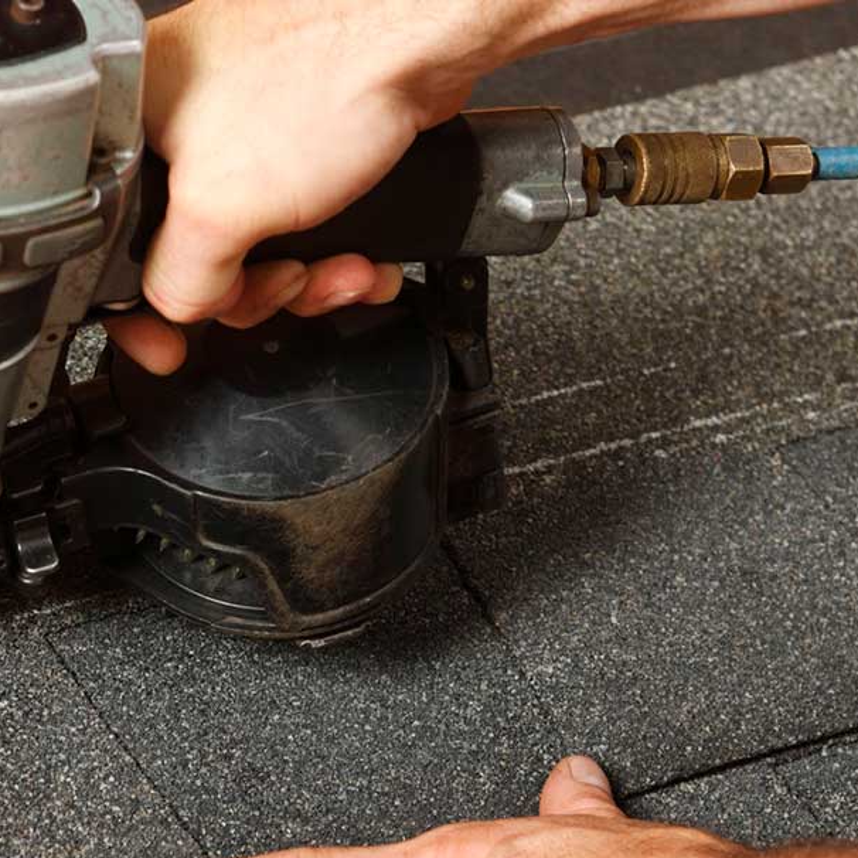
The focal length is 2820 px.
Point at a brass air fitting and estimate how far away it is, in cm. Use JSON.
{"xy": [698, 167], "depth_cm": 86.0}
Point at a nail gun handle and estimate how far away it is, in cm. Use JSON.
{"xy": [436, 196], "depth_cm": 82.8}
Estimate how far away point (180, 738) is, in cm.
88.5
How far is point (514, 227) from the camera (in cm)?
84.1
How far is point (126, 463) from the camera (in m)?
0.856
